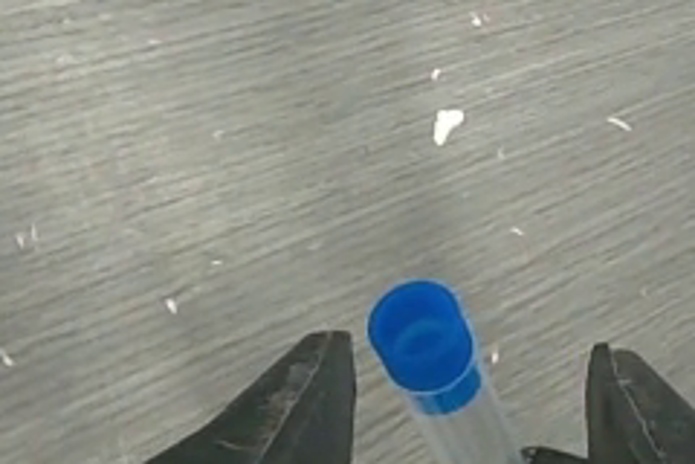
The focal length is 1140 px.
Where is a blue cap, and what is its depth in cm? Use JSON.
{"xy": [418, 334], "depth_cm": 15.1}
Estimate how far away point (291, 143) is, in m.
0.251
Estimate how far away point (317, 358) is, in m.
0.131
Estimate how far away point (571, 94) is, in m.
0.309
